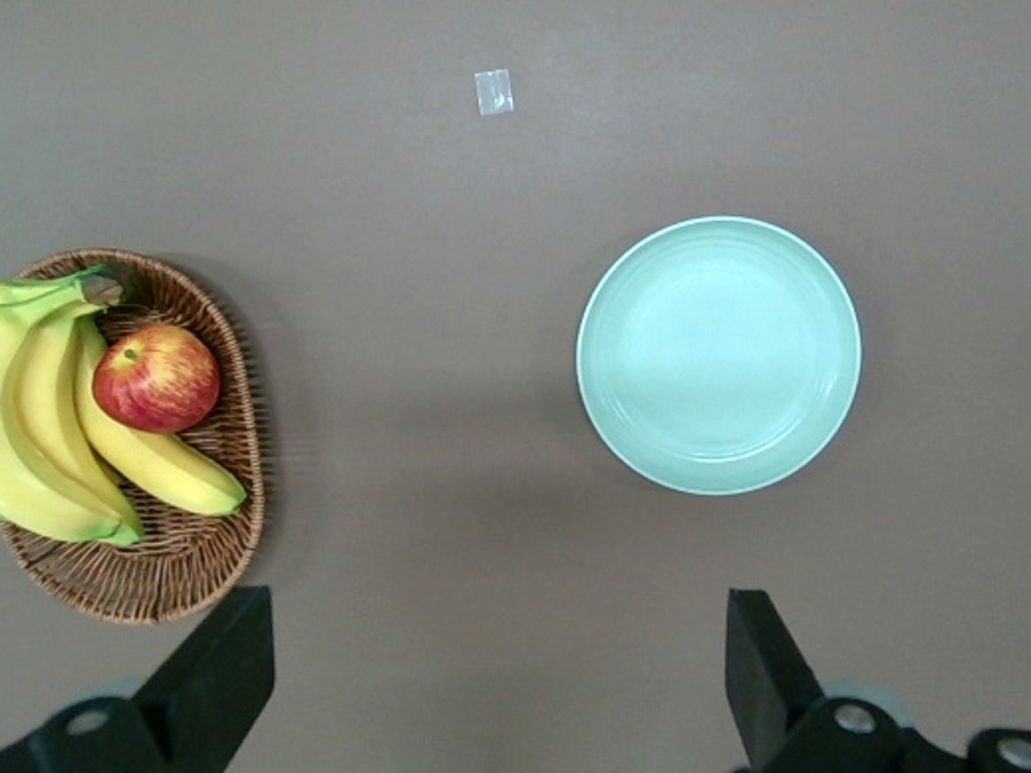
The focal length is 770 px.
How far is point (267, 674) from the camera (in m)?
0.148
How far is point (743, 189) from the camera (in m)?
0.546
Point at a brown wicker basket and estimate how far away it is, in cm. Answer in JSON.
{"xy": [189, 559], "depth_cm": 57.7}
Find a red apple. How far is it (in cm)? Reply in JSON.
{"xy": [157, 380], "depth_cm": 51.0}
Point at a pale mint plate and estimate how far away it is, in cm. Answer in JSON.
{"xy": [718, 354], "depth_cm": 55.7}
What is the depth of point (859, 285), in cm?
55.1
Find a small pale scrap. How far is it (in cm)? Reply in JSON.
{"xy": [493, 82], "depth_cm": 54.4}
